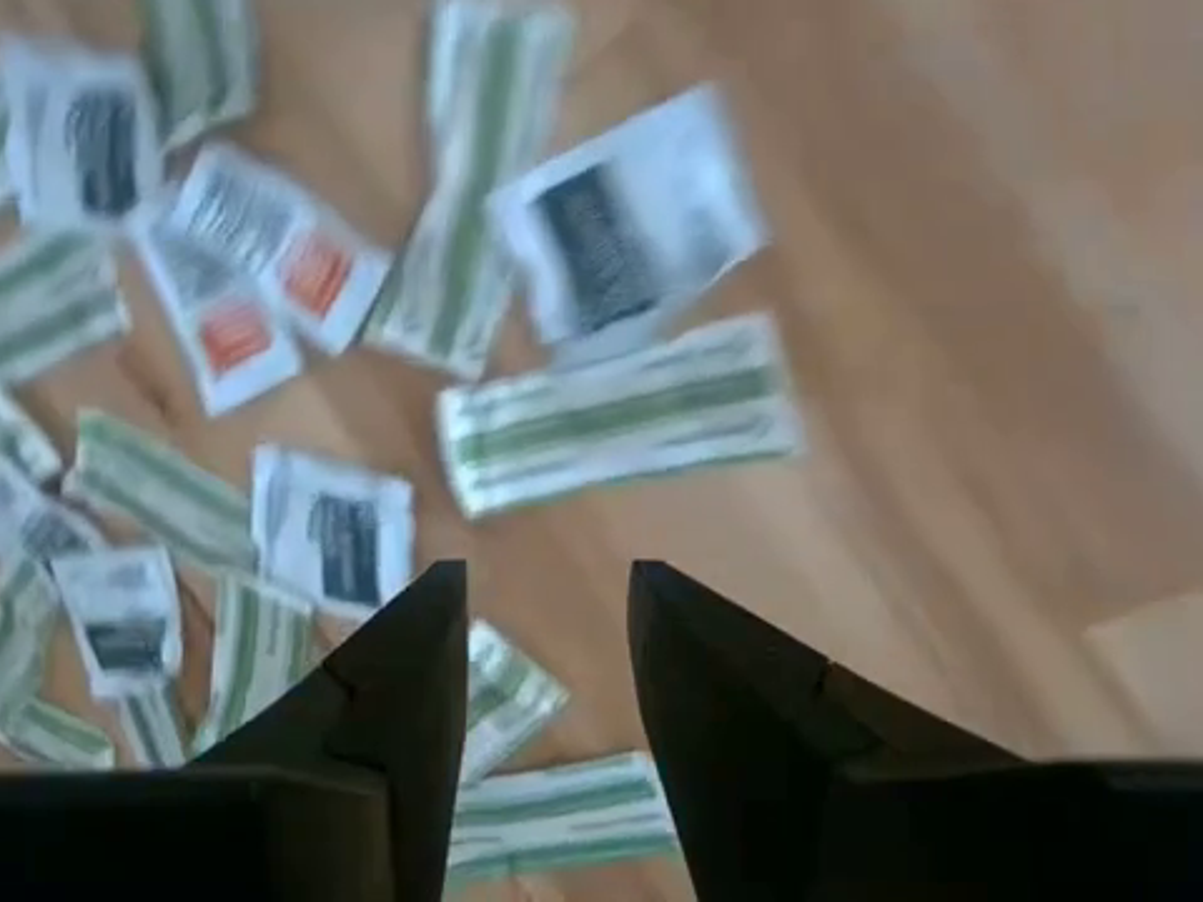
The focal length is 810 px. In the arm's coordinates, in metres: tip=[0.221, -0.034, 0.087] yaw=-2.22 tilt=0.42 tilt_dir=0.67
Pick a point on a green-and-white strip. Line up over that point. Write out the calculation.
Green-and-white strip: at (675, 409)
Going straight down, the gripper lands at: (691, 430)
Offset right in the picture: about -0.004 m
Offset up in the picture: about 0.004 m
Picture right, in the arm's axes = (cos(yaw), sin(yaw)) = (cos(-2.22), sin(-2.22)) = (-0.605, -0.797)
Picture up, in the arm's axes = (-sin(yaw), cos(yaw)) = (0.797, -0.605)
Move = offset right * picture right + offset up * picture up = -0.004 * (-0.605, -0.797) + 0.004 * (0.797, -0.605) = (0.006, 0.001) m
New position = tip + move = (0.221, -0.034) + (0.006, 0.001) = (0.227, -0.033) m
Distance to move = sqrt(0.006^2 + 0.001^2) = 0.006 m
Lined up to begin with (within 0.02 m)? 0.006 < 0.02, so yes
